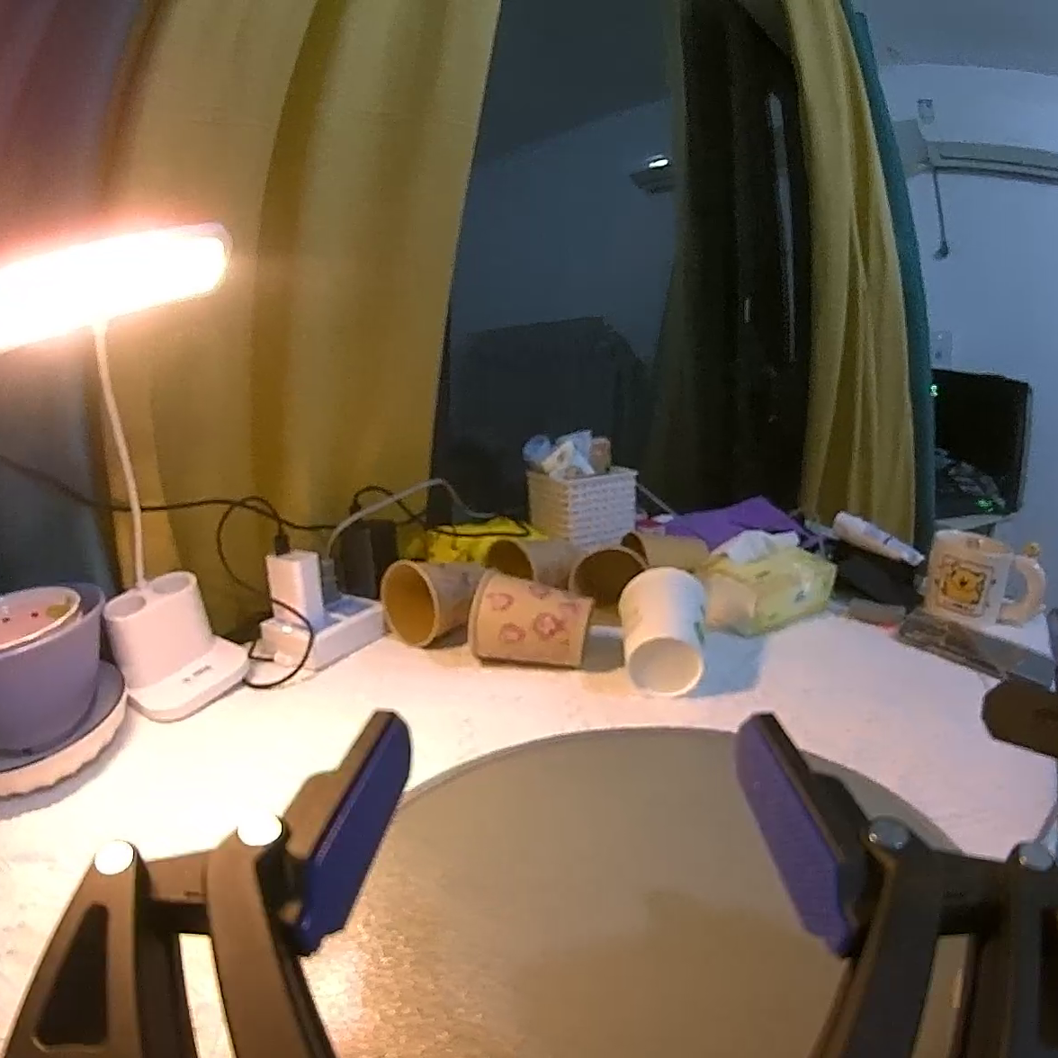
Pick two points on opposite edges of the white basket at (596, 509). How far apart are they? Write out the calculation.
Real span: about 12.1 cm
Opposite edges: (530, 509), (636, 506)
Apparent span = sqrt((636 - 530)^2 + (509 - 506)^2) = 106 px
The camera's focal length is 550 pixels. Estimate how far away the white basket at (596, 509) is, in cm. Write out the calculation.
Depth = focal length * real span / apparent span = 550 * 12.1 / 106 = 62.8 cm
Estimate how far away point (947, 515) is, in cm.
117.2
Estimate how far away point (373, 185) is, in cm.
37.0
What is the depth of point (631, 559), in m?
0.493
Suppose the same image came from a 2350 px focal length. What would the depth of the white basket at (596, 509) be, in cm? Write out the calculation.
Depth = focal length * real span / apparent span = 2350 * 12.1 / 106 = 268.3 cm
